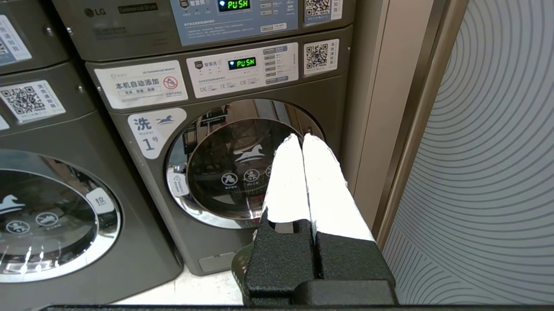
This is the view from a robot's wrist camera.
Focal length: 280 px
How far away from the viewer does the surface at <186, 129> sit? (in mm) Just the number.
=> 782
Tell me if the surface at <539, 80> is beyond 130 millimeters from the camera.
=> Yes
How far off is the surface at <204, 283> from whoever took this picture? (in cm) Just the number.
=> 124.6
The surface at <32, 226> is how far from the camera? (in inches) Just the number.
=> 33.4
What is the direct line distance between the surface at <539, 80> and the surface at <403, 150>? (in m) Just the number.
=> 0.226
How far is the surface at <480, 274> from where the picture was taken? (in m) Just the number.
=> 0.468
